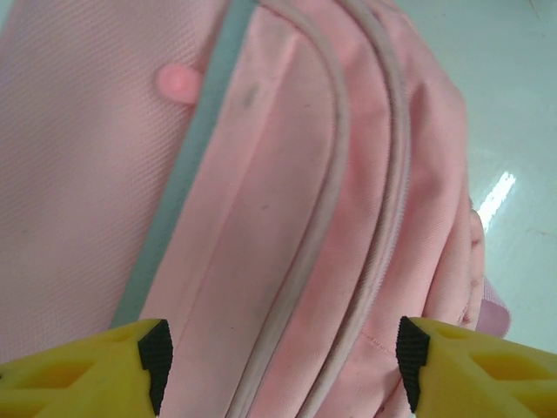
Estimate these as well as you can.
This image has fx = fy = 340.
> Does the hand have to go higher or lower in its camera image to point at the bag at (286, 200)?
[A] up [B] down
[A] up
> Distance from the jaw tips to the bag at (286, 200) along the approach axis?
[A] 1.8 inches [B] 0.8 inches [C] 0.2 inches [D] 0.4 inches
[A] 1.8 inches
